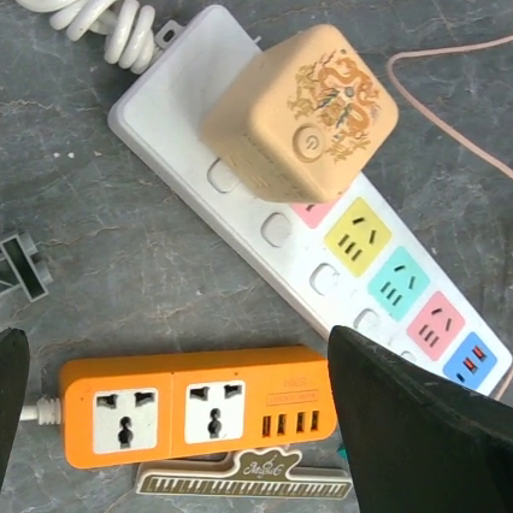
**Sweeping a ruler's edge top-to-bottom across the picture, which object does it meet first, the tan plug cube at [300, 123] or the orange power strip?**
The tan plug cube.

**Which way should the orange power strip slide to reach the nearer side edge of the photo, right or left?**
Left.

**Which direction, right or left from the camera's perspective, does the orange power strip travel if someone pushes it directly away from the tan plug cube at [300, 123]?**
Left.

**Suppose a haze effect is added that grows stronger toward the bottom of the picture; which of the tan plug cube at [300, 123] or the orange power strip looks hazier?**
The orange power strip.

